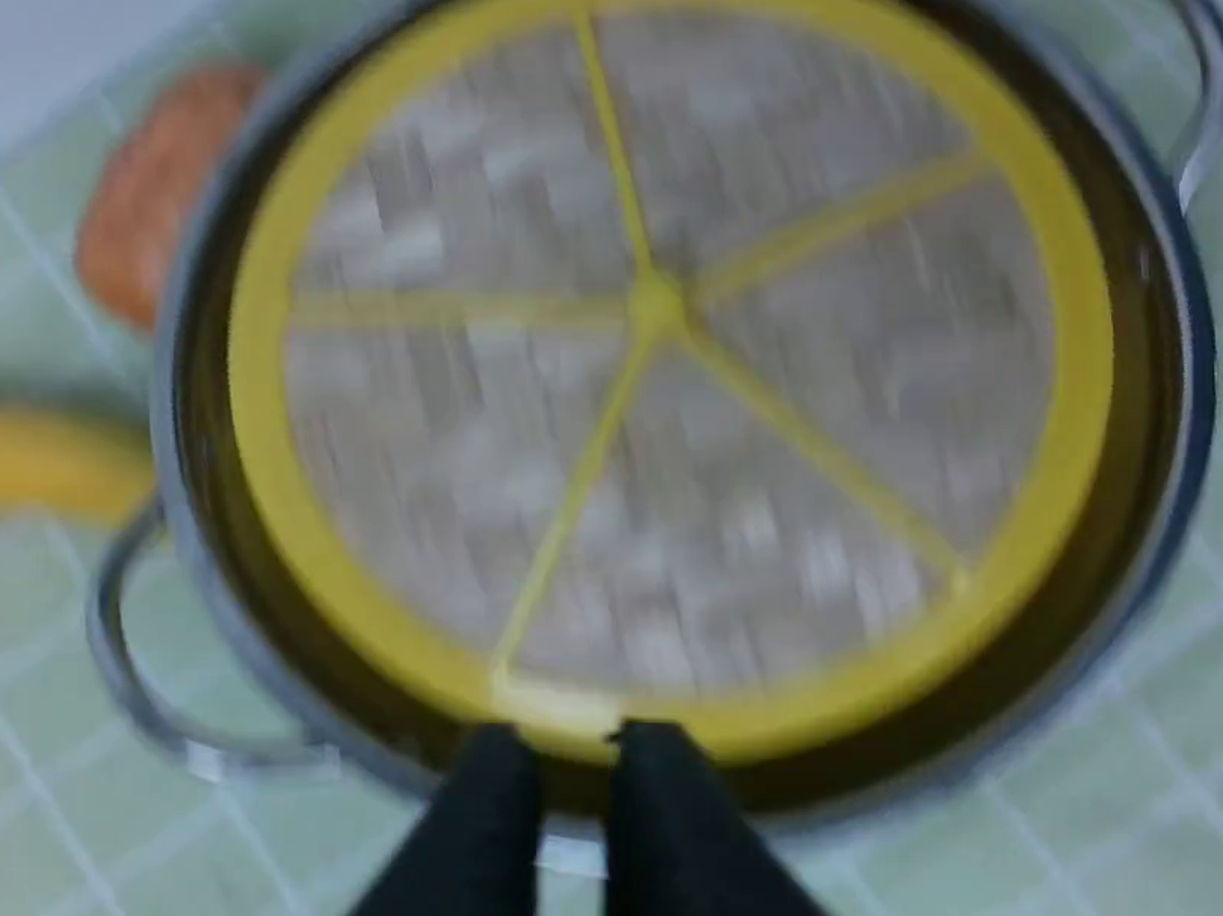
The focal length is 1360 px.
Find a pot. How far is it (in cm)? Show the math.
Position in the image: (378, 700)
Edge pixels: (154, 387), (1213, 387)
Size in pixels = 1213 - 154 = 1059 px
Physical size ≈ 25.6 cm
Depth = focal length · physical size / size in pixels = 1360 · 25.6 / 1059 = 32.9 cm
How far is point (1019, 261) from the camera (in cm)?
31.6
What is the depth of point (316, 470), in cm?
33.6
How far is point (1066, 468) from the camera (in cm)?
31.3
